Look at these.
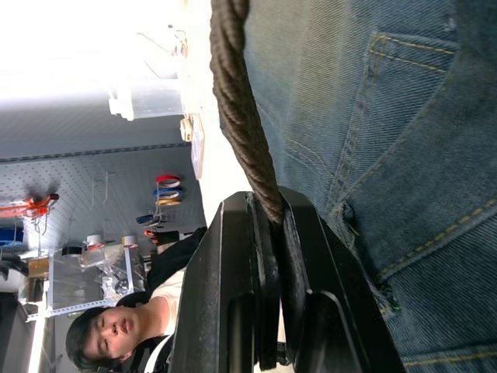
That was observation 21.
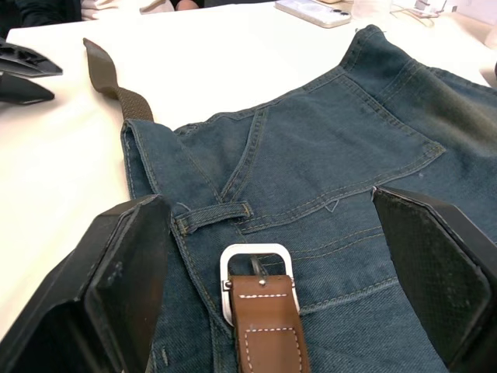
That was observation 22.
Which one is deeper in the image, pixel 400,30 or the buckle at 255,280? pixel 400,30
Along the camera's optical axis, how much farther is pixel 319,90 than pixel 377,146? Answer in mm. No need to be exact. 70
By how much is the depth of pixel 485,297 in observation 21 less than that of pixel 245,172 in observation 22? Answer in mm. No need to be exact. 152
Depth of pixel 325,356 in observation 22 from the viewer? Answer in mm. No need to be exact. 141
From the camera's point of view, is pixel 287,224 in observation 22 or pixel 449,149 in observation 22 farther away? pixel 449,149 in observation 22
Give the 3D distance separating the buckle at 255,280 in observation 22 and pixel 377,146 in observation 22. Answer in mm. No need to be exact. 183
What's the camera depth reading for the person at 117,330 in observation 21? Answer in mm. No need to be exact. 908
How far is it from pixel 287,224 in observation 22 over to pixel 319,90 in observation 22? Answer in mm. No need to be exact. 202
